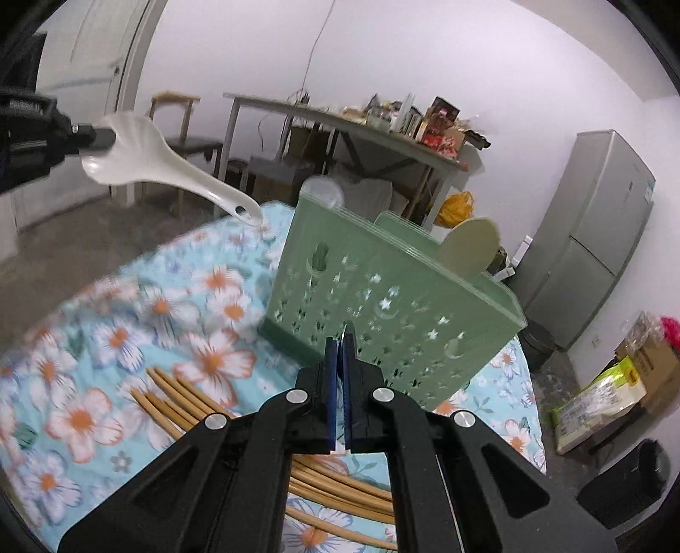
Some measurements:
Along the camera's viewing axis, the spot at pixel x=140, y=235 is one hundred five centimetres out.
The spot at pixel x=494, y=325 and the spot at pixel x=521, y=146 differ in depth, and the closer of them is the spot at pixel x=494, y=325.
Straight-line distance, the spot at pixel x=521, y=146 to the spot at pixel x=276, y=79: two hundred seventeen centimetres.
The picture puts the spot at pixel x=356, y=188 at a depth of one hundred forty-seven centimetres.
